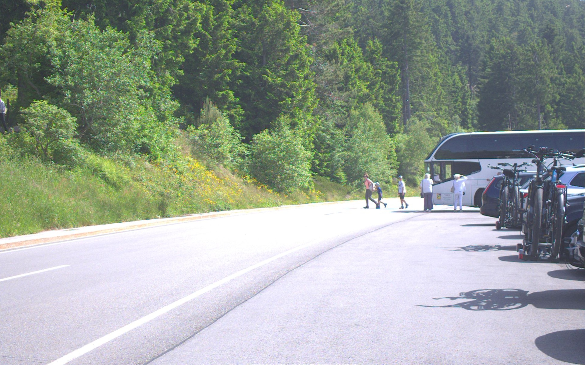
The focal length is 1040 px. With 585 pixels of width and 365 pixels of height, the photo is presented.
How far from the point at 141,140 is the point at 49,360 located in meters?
39.7

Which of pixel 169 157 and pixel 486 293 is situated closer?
pixel 486 293

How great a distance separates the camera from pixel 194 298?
12385 mm

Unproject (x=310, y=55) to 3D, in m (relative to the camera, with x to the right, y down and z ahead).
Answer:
(1.47, -8.77, 74.65)

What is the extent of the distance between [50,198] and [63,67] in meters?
10.8

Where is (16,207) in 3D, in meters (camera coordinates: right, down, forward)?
(-7.99, 0.83, 30.41)

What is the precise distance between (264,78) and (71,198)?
3963 centimetres

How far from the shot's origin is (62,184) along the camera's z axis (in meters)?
36.4

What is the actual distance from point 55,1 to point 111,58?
6.28m

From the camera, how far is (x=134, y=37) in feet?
143

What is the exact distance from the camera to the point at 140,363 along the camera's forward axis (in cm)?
821

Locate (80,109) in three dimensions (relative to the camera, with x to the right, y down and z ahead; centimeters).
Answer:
(-880, -291, 4383)

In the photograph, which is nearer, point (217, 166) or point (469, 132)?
point (469, 132)

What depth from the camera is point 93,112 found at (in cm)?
4447

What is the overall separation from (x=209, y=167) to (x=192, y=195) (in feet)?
29.0

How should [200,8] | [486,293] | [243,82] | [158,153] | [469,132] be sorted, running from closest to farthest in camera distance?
1. [486,293]
2. [469,132]
3. [158,153]
4. [200,8]
5. [243,82]

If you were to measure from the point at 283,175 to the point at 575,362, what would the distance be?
189 feet

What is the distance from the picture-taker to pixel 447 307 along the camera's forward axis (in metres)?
11.2

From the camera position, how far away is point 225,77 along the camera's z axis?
227 ft

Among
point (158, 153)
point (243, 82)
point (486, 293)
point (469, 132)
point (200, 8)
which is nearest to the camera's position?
point (486, 293)

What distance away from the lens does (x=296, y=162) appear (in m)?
64.3

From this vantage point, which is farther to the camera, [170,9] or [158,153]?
[170,9]

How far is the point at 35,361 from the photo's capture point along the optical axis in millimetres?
8410
